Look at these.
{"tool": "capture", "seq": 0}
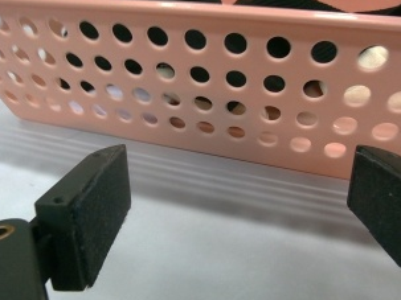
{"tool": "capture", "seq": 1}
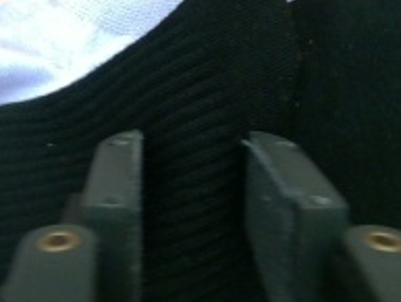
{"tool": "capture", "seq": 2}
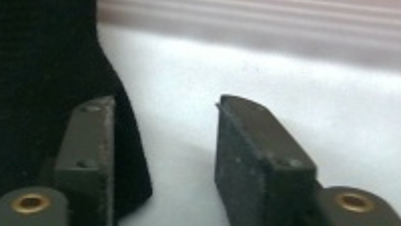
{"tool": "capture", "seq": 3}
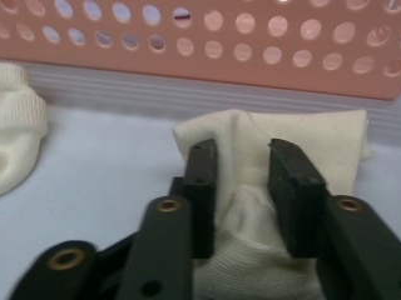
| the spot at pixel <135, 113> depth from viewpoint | 15 cm |
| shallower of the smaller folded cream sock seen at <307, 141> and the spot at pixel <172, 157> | The smaller folded cream sock seen at <307, 141> |
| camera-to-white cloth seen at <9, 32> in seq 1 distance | 14 cm |
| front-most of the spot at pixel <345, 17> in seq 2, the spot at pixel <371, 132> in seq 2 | The spot at pixel <371, 132> in seq 2 |
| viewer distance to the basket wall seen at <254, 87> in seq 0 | 11 cm |
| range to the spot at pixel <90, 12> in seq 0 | 11 cm |
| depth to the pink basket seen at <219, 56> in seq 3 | 14 cm |
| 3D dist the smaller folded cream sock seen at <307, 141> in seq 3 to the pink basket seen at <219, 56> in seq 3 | 7 cm |
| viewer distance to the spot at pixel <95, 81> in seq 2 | 11 cm |
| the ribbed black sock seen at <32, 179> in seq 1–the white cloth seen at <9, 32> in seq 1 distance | 7 cm |
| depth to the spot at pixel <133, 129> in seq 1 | 10 cm |
